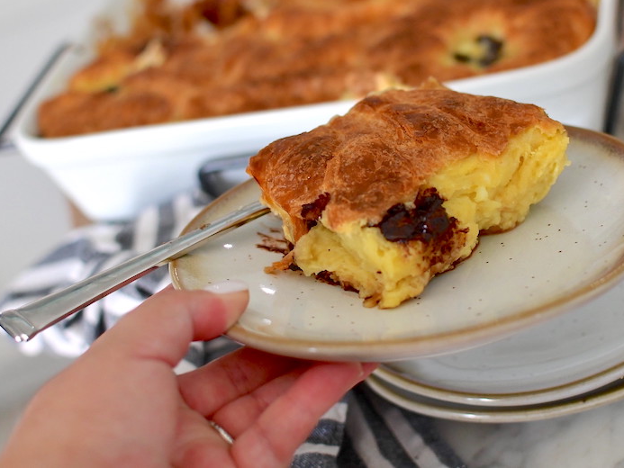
what is distance of the melted chocolate chunk near column 417, row 220 to the camera Answer: approximately 46.8 cm
What's nearer the camera in this picture, the speckled ceramic plate near column 466, row 293 or the white rectangular baking dish near column 182, row 148? Answer: the speckled ceramic plate
Tell me the distance from the camera to the slice of croissant bread pudding near column 405, row 185. Answer: approximately 46.7 cm
What's the z-distance of point column 339, row 379 from the camera? Answer: approximately 46.0 cm
Distance of the melted chocolate chunk near column 417, row 220 relative to the slice of croissant bread pudding near column 405, row 185? Answer: approximately 1.4 cm
If I'm looking through this camera, how far away is point column 185, row 265? Answer: approximately 49.3 cm
Checking: how far is point column 301, row 232 from my camera right now? Answer: approximately 48.7 cm
From the camera, how far is point column 227, row 224? Answer: approximately 51.3 cm
